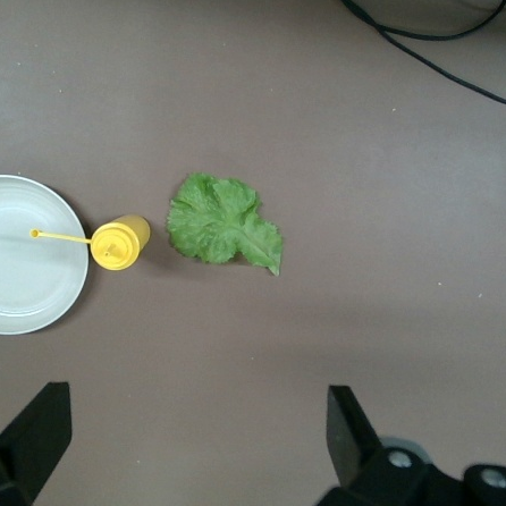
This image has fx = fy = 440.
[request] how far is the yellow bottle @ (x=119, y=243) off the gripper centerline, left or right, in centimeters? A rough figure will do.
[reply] 9 cm to the left.
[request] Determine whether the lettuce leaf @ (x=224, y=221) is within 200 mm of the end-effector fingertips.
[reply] No.
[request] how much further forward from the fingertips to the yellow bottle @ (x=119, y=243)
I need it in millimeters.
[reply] 261 mm.
